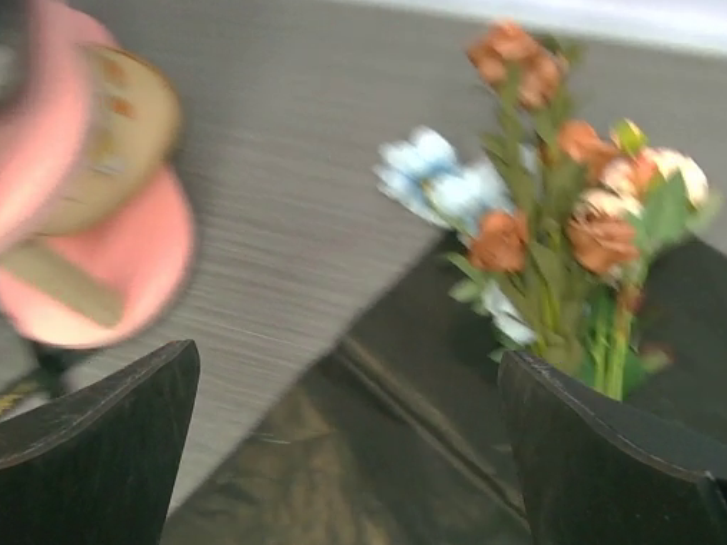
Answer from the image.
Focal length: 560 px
What's the camera depth reading for the spot at pixel (x=437, y=296), in cm? Return JSON.
Answer: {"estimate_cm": 45.7}
Guess how far the spot at pixel (x=691, y=374) is from the lens. I need it in cm. Return JSON.
Answer: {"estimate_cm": 41.3}
How much farther from the camera is the spot at pixel (x=677, y=93) than the spot at pixel (x=649, y=484), in cm? Return JSON.
Answer: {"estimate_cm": 43.7}
Checking: how far is the spot at pixel (x=606, y=215) from my camera right now, in cm? Return JSON.
Answer: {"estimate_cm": 36.7}
Distance of the spot at pixel (x=649, y=484) relative to the spot at pixel (x=477, y=116), in cm? Return JSON.
Answer: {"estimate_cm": 48.3}
Is the spot at pixel (x=477, y=116) further back in the scene than the spot at pixel (x=36, y=198)? Return JSON.
Answer: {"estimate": true}
